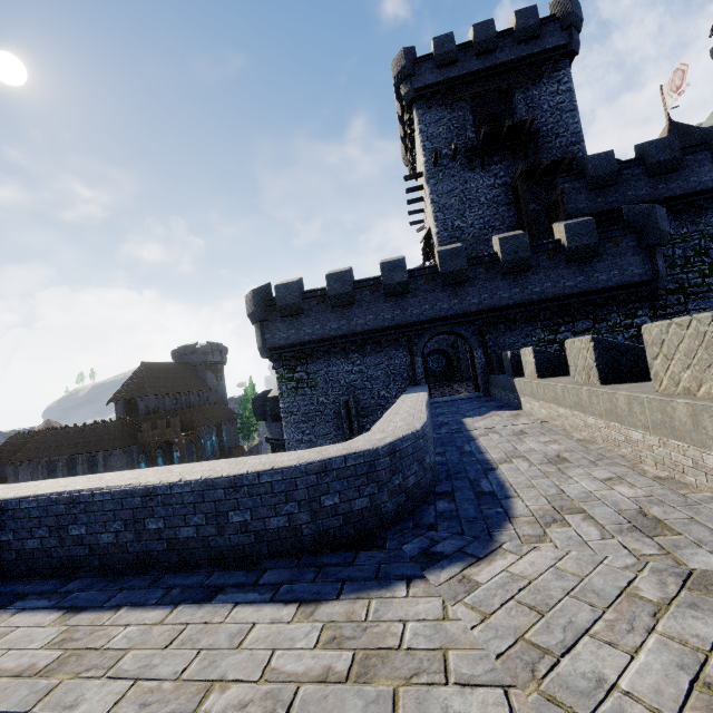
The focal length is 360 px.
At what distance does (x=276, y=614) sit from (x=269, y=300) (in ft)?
61.8

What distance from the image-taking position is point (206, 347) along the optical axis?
66.6 metres

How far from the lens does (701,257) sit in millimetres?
19234

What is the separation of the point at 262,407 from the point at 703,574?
2617 cm

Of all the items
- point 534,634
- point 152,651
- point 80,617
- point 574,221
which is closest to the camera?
point 534,634

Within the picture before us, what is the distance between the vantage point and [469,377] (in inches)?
1415

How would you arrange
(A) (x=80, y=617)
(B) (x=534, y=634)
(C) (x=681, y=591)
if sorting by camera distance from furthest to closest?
(A) (x=80, y=617) → (C) (x=681, y=591) → (B) (x=534, y=634)

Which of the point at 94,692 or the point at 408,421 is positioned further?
the point at 408,421

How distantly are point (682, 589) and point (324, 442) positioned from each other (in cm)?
1825

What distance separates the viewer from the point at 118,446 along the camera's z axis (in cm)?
4209

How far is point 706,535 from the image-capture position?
3.24 metres

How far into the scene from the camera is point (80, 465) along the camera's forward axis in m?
42.7

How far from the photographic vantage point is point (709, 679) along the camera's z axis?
6.40 ft

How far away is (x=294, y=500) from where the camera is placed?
412cm

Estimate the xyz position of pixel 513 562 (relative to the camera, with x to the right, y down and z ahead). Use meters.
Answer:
(1.46, 1.92, 3.33)

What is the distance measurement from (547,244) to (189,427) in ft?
146

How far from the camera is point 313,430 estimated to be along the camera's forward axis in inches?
798

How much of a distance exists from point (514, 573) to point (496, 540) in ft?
1.97

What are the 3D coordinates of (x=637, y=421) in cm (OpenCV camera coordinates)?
(413, 96, 524)

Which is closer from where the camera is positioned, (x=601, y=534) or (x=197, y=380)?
(x=601, y=534)

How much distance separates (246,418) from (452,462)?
63.8m

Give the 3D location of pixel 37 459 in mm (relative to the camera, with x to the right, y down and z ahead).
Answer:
(-39841, 12863, 44500)
